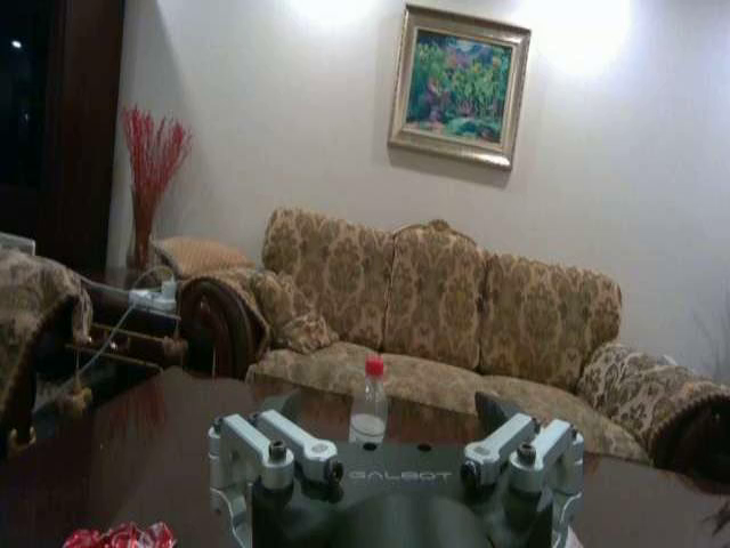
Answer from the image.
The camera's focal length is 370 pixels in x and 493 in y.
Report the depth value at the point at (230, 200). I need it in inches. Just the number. 97
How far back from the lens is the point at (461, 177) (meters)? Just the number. 2.40
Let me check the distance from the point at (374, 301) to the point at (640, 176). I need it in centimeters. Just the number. 180
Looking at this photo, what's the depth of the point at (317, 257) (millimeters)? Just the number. 2119
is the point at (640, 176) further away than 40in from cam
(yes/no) yes
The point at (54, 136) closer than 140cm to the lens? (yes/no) no
